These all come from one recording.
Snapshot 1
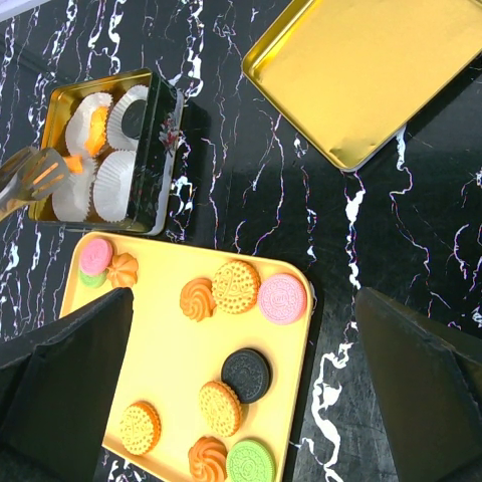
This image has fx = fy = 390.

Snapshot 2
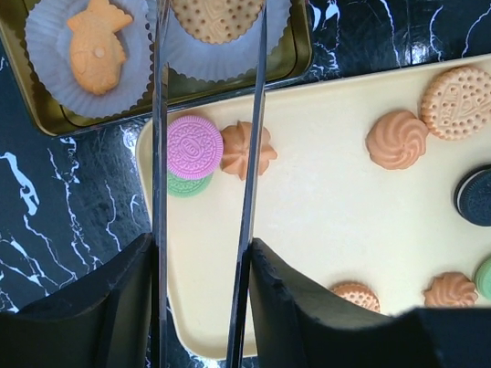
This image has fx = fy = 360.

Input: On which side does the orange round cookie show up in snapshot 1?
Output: Left.
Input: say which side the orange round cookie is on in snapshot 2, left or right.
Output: Right.
